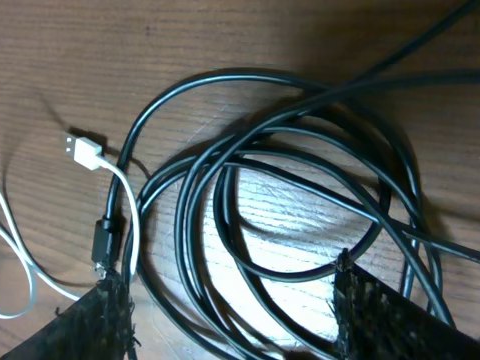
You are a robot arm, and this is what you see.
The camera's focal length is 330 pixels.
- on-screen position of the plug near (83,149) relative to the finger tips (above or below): Above
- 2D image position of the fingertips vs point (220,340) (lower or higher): Higher
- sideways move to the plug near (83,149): Left: 0.076 m
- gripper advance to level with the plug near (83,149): 0.095 m
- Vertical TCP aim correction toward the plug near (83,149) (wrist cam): Up
